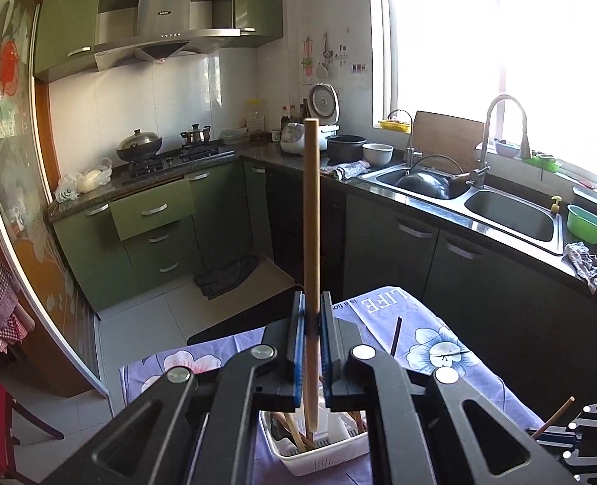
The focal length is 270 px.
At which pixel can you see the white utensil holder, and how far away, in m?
[326,450], 0.182 m

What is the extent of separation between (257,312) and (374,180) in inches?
39.54

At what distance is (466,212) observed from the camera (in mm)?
715

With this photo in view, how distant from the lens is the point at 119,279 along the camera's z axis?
1.39 metres

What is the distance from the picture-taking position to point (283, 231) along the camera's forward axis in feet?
5.00

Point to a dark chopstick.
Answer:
[396, 337]

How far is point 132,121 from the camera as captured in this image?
1511 mm

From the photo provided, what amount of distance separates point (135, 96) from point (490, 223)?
216.6 centimetres

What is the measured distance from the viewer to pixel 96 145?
139.6 cm

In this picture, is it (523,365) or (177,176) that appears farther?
(177,176)

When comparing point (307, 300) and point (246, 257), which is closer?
point (307, 300)

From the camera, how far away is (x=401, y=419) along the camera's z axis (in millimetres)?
52

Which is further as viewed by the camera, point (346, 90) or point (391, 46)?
point (346, 90)

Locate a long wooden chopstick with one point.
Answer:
(312, 211)

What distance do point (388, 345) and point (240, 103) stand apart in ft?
7.08

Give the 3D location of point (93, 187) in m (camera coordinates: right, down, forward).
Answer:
(-1.254, -0.324, 1.251)

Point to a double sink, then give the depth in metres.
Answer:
(508, 211), 0.829 metres

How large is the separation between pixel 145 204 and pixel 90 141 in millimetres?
824

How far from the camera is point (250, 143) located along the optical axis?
189.8 centimetres

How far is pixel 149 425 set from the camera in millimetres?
52

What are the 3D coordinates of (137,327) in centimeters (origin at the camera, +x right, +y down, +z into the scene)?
(-100.7, 53.2, 139.0)
